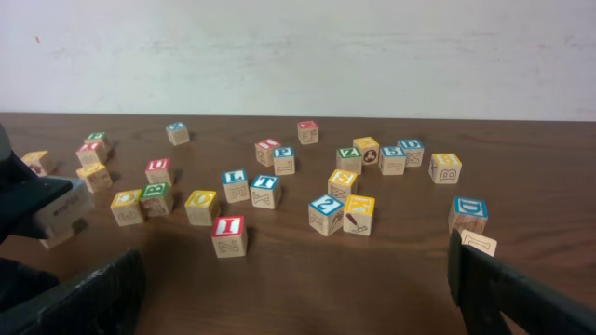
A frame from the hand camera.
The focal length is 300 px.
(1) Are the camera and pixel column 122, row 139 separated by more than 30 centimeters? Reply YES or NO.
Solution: YES
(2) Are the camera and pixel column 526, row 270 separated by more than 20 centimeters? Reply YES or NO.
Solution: YES
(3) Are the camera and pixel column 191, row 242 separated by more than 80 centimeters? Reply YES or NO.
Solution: NO
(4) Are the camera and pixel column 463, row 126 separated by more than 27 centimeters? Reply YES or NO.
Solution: YES
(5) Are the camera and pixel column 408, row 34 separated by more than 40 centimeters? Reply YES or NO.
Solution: YES
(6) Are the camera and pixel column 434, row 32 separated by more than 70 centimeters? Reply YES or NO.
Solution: NO
